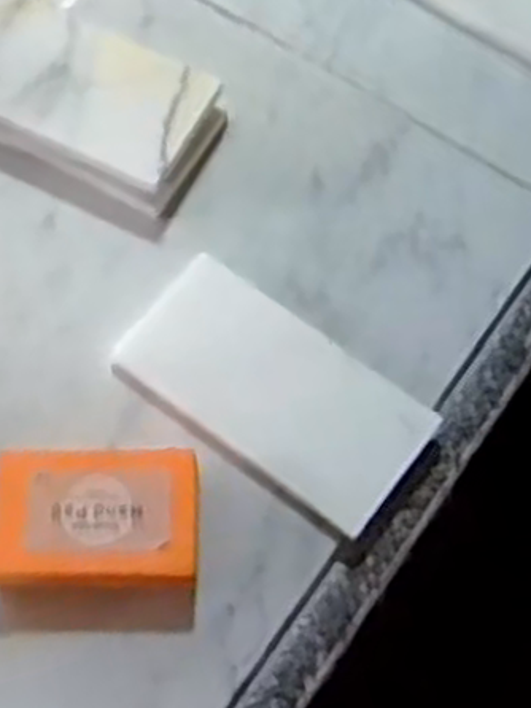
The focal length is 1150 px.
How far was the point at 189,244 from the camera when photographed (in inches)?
23.71

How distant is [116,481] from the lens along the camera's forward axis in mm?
519

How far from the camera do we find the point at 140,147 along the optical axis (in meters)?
0.594

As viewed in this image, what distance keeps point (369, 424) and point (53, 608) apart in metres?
0.173

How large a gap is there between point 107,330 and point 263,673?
186 millimetres

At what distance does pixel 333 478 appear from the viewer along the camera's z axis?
21.74 inches

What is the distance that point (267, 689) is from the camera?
1.727 ft

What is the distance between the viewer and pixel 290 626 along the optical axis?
0.533 meters

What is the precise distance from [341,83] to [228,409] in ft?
0.685

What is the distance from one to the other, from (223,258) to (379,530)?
0.532ft

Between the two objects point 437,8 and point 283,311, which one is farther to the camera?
point 437,8

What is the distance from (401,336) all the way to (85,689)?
0.233 meters

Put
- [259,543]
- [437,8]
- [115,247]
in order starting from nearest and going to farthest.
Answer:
[259,543]
[115,247]
[437,8]

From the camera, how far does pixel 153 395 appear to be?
0.569m

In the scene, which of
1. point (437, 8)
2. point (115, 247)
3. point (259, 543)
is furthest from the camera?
point (437, 8)

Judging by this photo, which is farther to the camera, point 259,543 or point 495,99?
point 495,99

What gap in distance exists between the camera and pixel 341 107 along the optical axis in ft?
2.111

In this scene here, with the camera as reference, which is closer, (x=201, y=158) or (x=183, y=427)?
(x=183, y=427)

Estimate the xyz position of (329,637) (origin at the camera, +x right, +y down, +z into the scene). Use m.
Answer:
(0.030, 0.134, 0.544)

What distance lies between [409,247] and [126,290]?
15.0 cm

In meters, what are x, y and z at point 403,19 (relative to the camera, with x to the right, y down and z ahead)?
(0.079, -0.194, 0.671)

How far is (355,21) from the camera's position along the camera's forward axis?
0.669 m

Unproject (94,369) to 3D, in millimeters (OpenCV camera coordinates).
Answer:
(-86, 8, 574)
